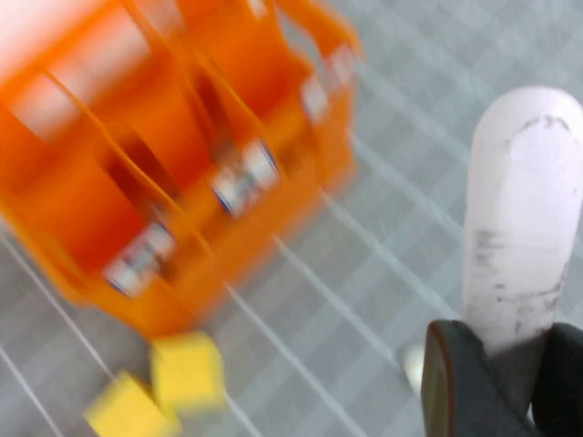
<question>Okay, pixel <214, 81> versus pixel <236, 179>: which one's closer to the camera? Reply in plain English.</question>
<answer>Of pixel <214, 81> and pixel <236, 179>, the camera is closer to pixel <236, 179>.</answer>
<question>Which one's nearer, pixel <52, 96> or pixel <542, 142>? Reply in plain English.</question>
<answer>Looking at pixel <52, 96> and pixel <542, 142>, what sits nearer the lens is pixel <542, 142>.</answer>
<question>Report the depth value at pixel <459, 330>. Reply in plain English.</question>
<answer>By my estimate, pixel <459, 330> is 107 mm from the camera.</answer>
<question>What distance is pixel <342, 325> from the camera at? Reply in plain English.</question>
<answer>The estimated depth of pixel <342, 325> from the camera is 403 mm.</answer>
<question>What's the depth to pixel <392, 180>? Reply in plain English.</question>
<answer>Along the camera's viewing axis, pixel <392, 180> is 445 mm out.</answer>
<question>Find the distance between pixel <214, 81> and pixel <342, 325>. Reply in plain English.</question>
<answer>The distance separating pixel <214, 81> and pixel <342, 325> is roughly 196 mm.</answer>
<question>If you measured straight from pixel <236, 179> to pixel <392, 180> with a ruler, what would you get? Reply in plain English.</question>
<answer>Straight-line distance, pixel <236, 179> to pixel <392, 180>: 173 mm.</answer>
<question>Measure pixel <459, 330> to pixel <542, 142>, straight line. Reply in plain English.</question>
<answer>The real-world distance between pixel <459, 330> and pixel <542, 142> is approximately 38 mm.</answer>
